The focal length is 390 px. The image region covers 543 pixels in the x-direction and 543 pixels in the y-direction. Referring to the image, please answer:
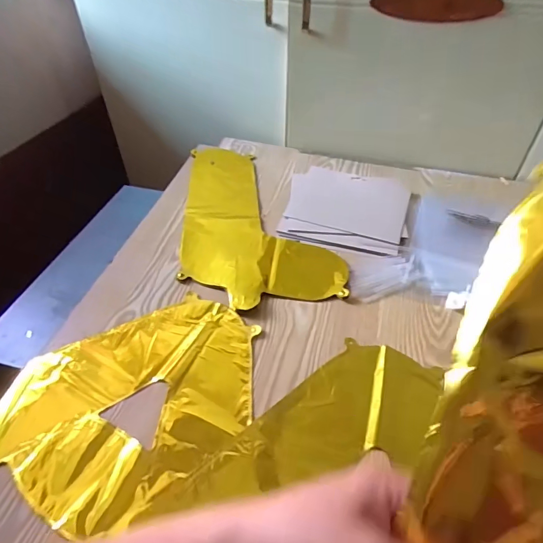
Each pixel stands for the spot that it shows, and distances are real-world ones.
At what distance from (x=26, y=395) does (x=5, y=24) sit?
2.960 feet

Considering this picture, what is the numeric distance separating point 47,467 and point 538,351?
42.9 cm

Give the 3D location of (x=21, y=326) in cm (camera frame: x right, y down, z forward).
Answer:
(-34.6, 7.6, 54.5)

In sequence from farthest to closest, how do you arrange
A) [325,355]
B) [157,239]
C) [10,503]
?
[157,239]
[325,355]
[10,503]

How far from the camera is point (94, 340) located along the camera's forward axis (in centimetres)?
49.3

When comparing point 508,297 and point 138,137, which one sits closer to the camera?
point 508,297

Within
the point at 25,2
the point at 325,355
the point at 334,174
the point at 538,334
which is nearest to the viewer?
the point at 538,334

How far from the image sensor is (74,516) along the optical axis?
36.0 cm

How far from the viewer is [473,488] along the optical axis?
201 mm

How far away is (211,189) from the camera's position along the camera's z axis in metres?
0.730

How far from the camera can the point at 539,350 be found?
0.625 ft

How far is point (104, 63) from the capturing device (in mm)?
945

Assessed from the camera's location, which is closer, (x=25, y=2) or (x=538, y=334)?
(x=538, y=334)

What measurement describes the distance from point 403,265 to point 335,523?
44.1cm

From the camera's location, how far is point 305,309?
53.6 centimetres

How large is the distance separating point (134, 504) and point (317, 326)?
28.1 centimetres

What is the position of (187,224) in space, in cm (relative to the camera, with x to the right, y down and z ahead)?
(-14.0, -7.8, 65.4)

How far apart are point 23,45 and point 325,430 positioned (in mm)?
1104

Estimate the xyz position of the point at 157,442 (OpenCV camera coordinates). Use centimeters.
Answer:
(-11.8, 17.7, 40.8)

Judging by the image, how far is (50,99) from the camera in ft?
3.429

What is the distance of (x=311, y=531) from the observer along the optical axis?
193 millimetres

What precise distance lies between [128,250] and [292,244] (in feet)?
0.836

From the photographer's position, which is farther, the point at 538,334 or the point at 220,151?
the point at 220,151
